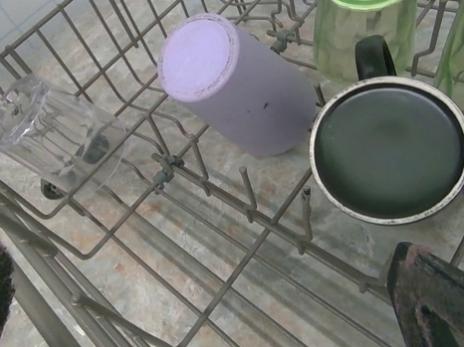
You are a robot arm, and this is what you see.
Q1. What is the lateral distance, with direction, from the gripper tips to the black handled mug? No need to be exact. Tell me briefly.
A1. Just about 10 cm right.

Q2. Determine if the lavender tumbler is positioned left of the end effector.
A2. No.

